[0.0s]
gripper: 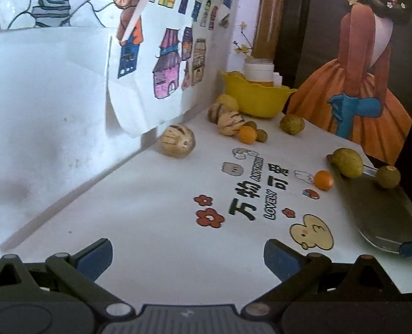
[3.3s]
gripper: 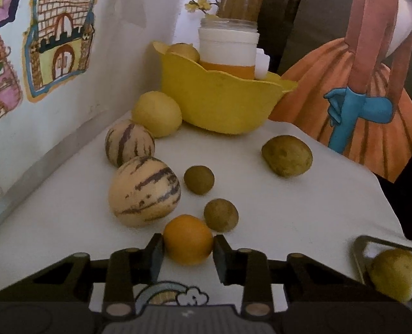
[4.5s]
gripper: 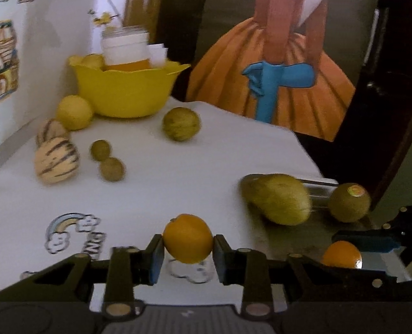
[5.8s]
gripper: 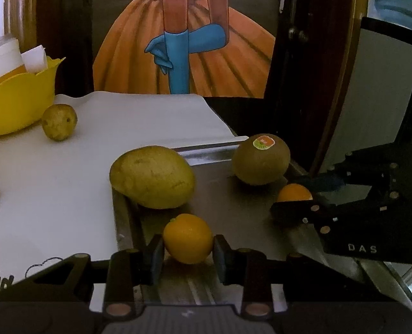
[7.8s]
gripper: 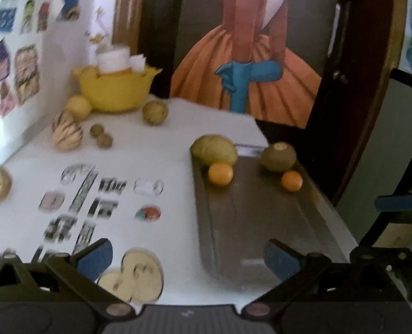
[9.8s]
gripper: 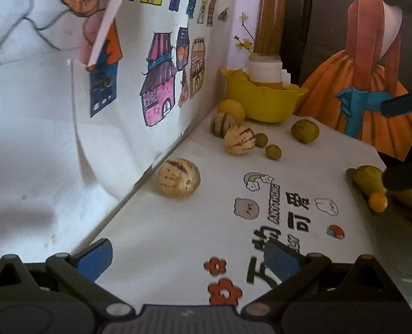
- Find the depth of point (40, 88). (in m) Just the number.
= 0.117
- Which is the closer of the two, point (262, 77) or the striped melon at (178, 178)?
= striped melon at (178, 178)
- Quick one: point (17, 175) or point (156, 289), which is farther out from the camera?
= point (156, 289)
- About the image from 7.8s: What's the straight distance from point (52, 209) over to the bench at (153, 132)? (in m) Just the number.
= 0.273
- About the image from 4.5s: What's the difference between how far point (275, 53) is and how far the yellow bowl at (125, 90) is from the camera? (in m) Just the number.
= 0.343
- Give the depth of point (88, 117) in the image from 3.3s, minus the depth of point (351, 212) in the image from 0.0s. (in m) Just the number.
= -0.084
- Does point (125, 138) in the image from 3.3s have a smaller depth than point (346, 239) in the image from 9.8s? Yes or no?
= Yes.
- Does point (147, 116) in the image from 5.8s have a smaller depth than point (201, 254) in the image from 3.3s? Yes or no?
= No.
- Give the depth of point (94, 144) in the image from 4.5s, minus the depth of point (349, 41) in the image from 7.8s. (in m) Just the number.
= -0.489
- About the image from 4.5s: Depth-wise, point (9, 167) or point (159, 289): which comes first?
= point (159, 289)
